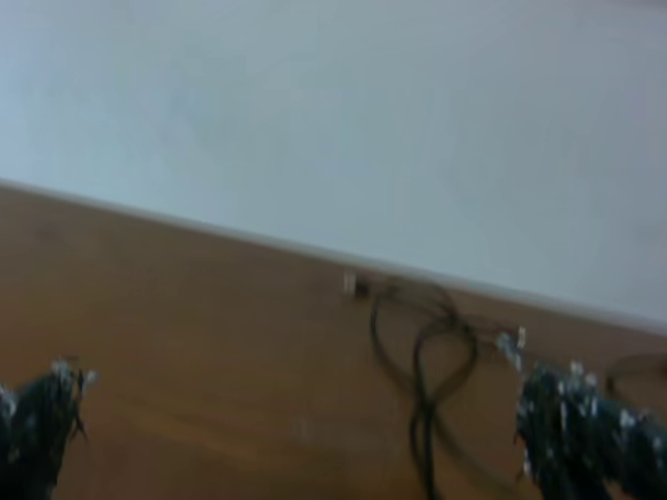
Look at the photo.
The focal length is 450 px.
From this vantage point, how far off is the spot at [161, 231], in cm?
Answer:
Estimated at 58.1 centimeters.
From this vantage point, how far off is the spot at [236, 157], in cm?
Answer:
Estimated at 57.1 centimeters.
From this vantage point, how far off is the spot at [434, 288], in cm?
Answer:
Estimated at 59.7 centimeters.
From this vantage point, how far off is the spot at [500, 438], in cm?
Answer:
Estimated at 38.0 centimeters.
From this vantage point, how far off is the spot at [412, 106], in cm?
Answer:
Estimated at 53.3 centimeters.
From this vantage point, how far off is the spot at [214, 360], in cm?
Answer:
Estimated at 38.3 centimeters.
